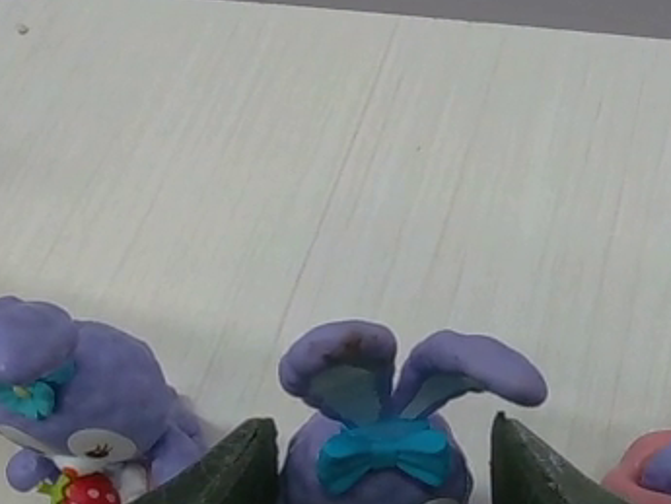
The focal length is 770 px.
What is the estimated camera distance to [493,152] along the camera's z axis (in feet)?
0.726

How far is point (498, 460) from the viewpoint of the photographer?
0.421ft

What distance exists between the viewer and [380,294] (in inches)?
8.06

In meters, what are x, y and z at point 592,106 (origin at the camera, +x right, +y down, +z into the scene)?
(0.075, -0.042, 0.223)

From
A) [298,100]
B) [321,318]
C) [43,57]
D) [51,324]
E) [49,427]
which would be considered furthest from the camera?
[43,57]

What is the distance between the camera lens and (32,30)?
0.971ft

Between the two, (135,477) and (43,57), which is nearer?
(135,477)

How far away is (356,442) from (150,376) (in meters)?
0.057

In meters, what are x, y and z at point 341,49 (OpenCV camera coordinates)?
(0.002, -0.065, 0.256)

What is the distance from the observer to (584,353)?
7.21 inches

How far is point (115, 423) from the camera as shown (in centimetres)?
15.0

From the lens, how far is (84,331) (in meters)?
0.154

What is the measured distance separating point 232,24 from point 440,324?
138mm

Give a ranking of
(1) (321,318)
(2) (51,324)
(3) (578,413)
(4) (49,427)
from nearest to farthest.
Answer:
(2) (51,324) < (4) (49,427) < (3) (578,413) < (1) (321,318)

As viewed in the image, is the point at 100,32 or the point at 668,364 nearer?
the point at 668,364

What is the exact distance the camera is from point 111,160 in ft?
0.828

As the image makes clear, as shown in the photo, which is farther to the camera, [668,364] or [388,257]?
[388,257]

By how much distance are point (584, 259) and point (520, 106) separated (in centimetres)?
5.5

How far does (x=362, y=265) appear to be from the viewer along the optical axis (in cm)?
21.1

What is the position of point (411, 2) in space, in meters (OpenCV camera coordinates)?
(0.056, -0.180, 0.579)

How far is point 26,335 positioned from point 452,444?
0.229 ft

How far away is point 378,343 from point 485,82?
154mm

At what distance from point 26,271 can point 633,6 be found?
1.424 feet
